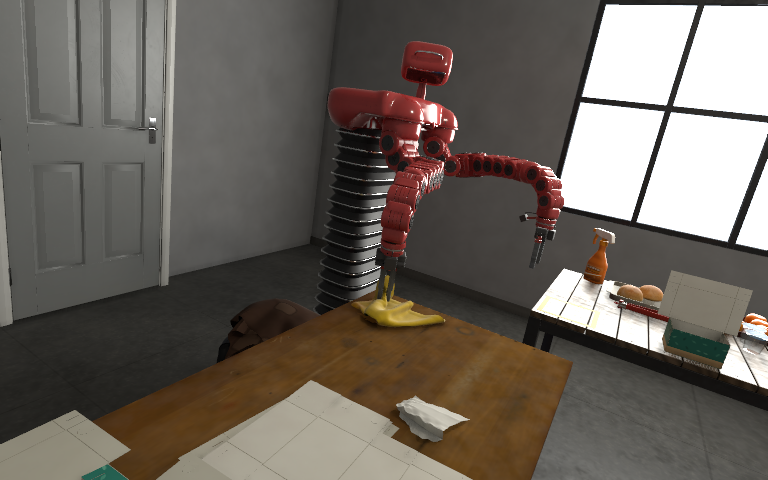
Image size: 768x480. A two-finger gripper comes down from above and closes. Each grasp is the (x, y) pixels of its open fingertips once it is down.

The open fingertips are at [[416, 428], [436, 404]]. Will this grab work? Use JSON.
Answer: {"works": true}

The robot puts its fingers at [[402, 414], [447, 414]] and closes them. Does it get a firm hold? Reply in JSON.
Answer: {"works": false, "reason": "too_narrow"}

